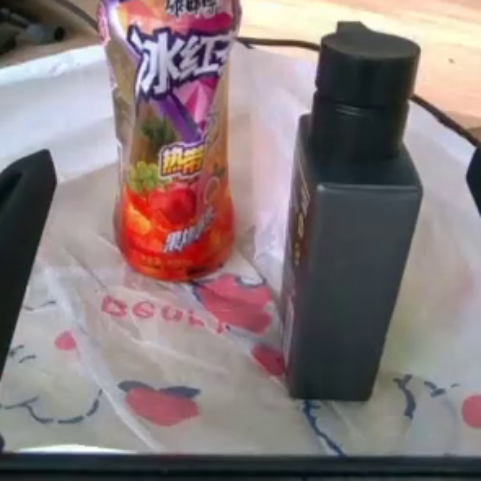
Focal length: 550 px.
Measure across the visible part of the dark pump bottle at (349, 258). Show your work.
Real size: about 14.3 cm
Edge pixels: (336, 400), (372, 31)
Size in the image = sqrt((372 - 336)^2 + (400 - 31)^2) = 371 px
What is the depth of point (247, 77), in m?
0.29
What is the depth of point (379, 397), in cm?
22.1
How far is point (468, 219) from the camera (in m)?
0.22
